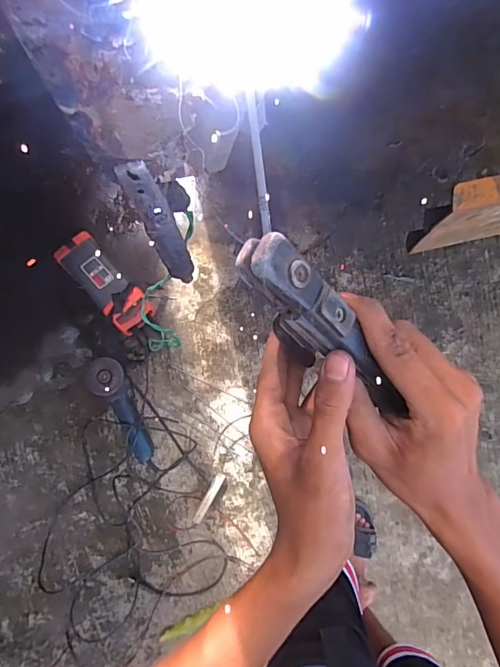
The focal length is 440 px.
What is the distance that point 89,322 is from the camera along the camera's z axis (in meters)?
1.206

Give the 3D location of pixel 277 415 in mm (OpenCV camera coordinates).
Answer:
(18, 52, 280)

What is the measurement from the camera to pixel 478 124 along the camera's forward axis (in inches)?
50.40

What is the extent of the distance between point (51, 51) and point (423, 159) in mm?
1290

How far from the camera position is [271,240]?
0.694ft

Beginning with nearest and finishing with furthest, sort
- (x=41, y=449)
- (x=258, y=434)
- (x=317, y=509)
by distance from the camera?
(x=317, y=509)
(x=258, y=434)
(x=41, y=449)

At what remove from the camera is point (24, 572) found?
114.8 centimetres

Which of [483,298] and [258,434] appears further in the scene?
[483,298]

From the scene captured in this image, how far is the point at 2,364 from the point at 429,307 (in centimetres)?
118.1

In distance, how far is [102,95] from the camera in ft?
0.848

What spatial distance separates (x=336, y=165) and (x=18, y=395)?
1112mm

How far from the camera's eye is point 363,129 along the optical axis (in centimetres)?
132.4

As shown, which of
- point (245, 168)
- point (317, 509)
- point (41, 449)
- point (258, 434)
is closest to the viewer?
point (317, 509)

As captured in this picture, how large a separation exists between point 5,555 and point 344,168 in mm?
1423

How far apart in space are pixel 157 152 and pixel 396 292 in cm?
103.8

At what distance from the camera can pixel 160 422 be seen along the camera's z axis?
1186mm

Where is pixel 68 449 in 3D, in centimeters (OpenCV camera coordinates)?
(-48.3, 30.8, 116.8)

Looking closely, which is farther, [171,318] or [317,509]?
[171,318]

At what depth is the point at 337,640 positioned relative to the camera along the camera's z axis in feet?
1.777

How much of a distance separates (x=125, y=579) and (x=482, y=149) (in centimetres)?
157.3

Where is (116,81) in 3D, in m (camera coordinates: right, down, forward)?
(-0.076, -0.143, 0.249)

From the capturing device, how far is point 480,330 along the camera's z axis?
1236 millimetres

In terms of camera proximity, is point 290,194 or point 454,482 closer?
point 454,482
